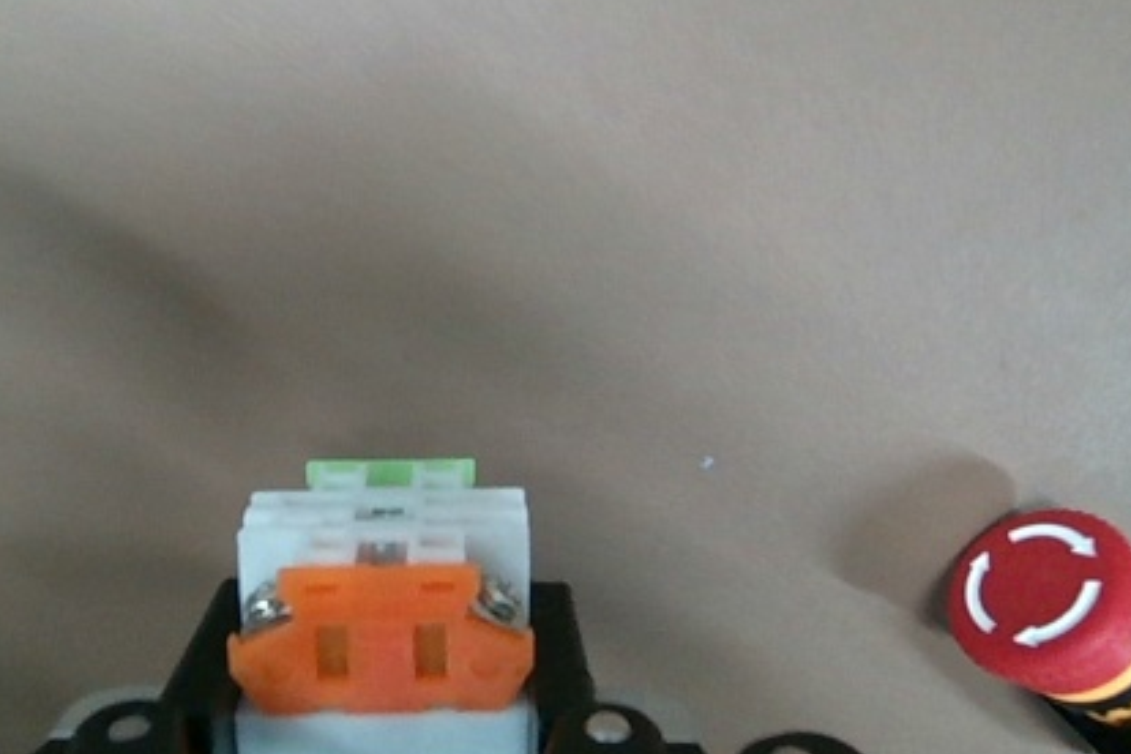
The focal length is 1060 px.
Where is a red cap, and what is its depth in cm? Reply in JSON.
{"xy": [1047, 591], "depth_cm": 20.5}
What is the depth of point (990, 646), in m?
0.21
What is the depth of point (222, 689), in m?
0.13
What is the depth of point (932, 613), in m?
0.23
